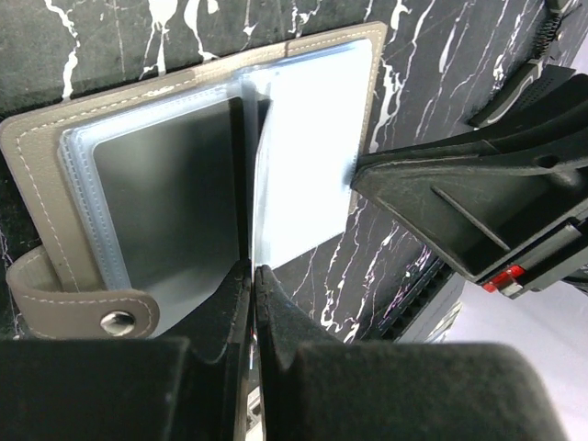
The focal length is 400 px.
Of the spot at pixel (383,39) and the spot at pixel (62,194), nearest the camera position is the spot at pixel (62,194).
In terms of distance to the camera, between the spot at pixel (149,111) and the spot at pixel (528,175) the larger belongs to the spot at pixel (528,175).
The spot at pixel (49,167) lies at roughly 9.9 cm from the camera.
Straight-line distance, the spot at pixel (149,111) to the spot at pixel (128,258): 4.9 cm.
